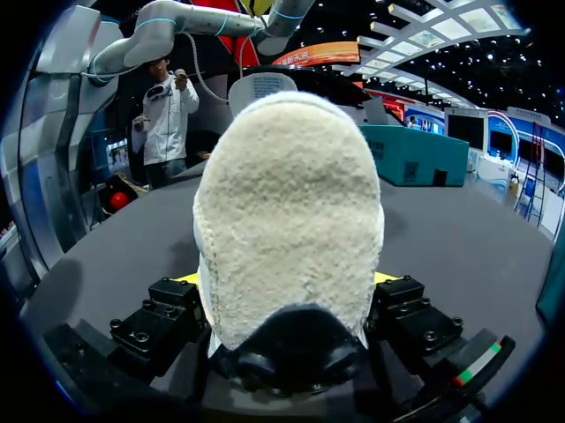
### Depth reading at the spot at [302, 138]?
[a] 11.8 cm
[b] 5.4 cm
[b]

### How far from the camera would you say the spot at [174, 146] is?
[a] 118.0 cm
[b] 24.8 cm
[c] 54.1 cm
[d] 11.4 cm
[a]

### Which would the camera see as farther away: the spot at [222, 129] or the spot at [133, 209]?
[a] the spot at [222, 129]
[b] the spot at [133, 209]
[a]

